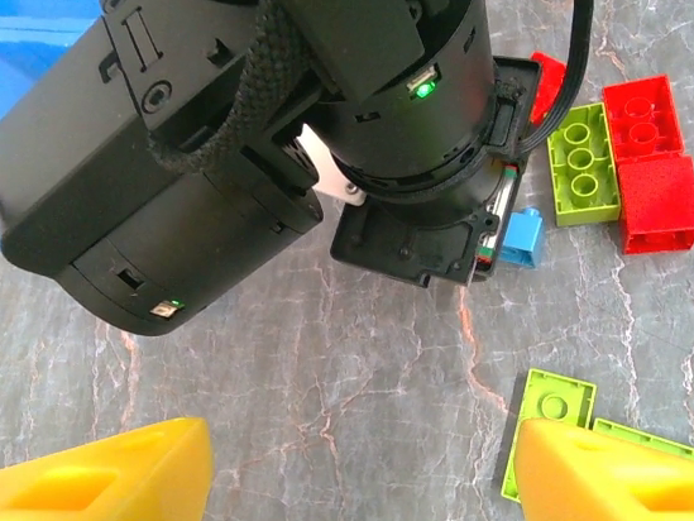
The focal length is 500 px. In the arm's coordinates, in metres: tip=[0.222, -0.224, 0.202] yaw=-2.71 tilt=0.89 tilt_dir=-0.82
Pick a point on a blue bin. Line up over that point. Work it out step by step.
Blue bin: pixel (8, 41)
Where the gripper would land: (496, 447)
Gap right in the image ≈ -0.317 m
Gap up in the image ≈ 0.289 m
Image right, in the arm's axes = (cos(yaw), sin(yaw)) = (cos(-2.71), sin(-2.71)) = (-0.908, -0.418)
Image up, in the arm's axes = (-sin(yaw), cos(yaw)) = (0.418, -0.908)
Move = gap right * image right + gap up * image up = -0.317 * (-0.908, -0.418) + 0.289 * (0.418, -0.908) = (0.409, -0.130) m
Goal = tip + move = (0.222, -0.224) + (0.409, -0.130) = (0.631, -0.354) m
Distance to move = sqrt(0.409^2 + (-0.130)^2) = 0.429 m
Lined up to begin with (within 0.02 m)? 0.429 >= 0.02, so no
